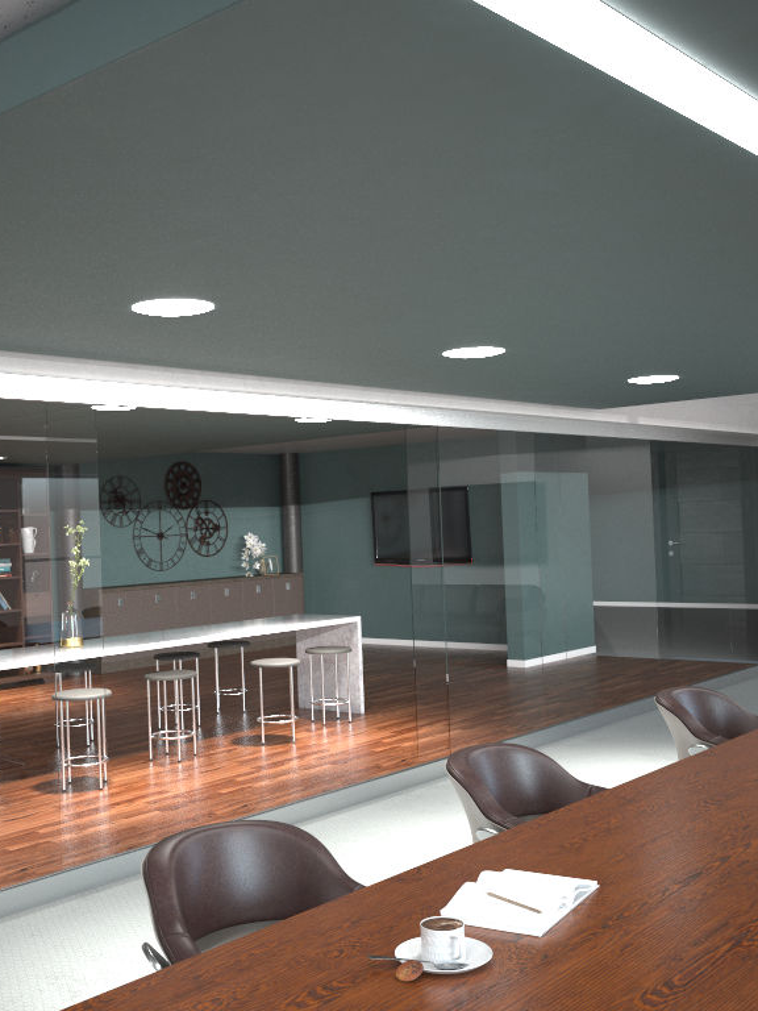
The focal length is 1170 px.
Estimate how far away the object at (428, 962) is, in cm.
175.3
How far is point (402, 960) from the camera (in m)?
1.711
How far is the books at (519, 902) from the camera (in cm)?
200.3
